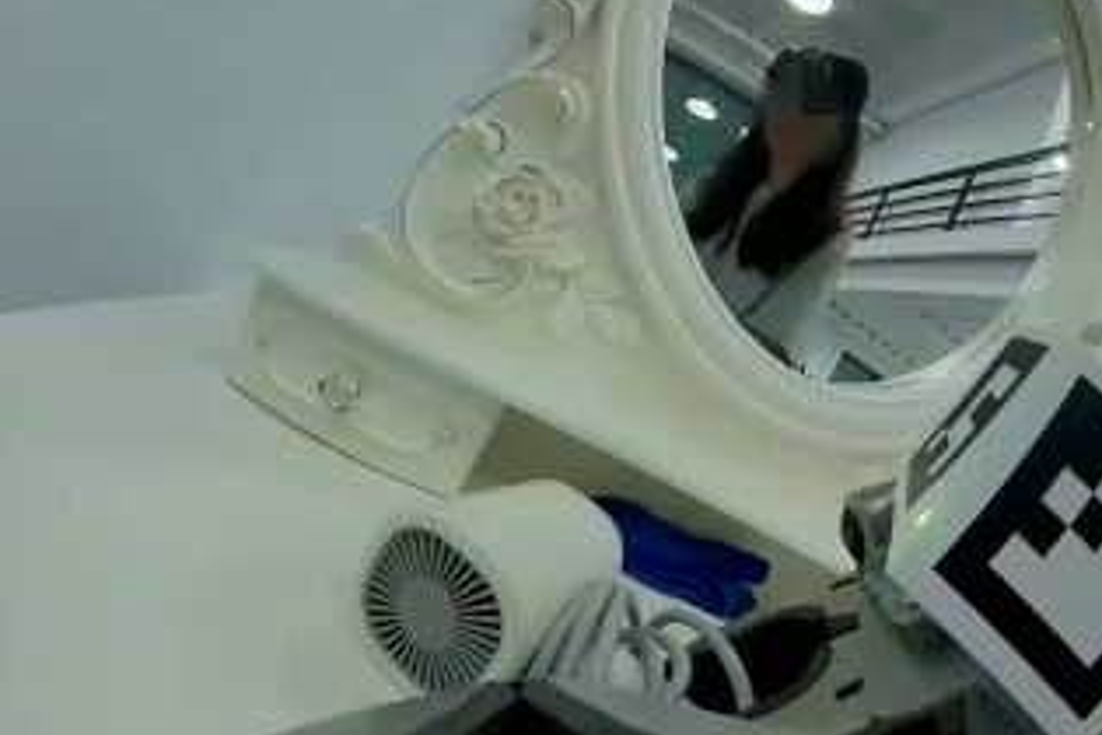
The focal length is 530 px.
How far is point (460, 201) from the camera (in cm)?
38.4
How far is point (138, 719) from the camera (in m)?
0.127
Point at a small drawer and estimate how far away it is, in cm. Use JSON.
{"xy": [348, 390], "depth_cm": 30.3}
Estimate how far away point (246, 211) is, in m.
0.417
